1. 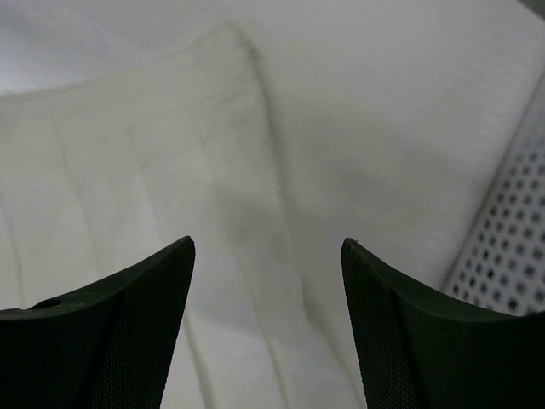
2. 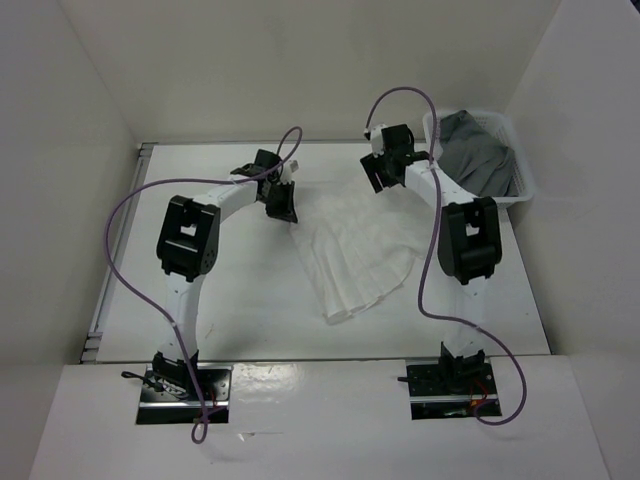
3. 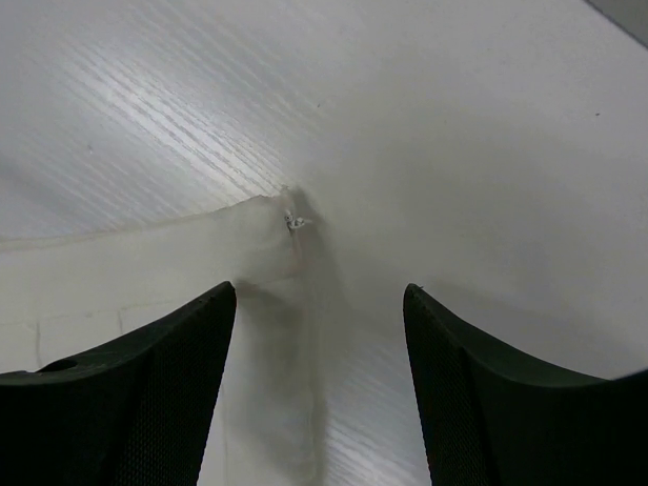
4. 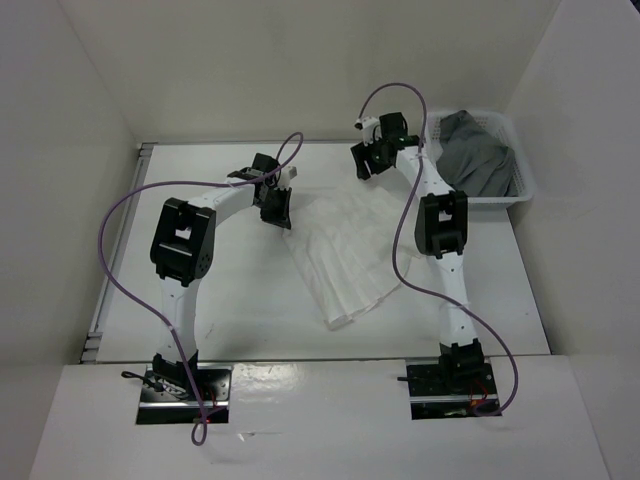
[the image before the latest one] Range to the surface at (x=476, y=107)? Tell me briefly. Looks like 16.2 cm.
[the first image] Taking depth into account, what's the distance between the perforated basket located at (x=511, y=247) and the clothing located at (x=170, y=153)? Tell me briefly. Estimated: 22.0 cm.
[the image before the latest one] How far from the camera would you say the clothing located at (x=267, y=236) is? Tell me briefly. About 17.4 cm from the camera.
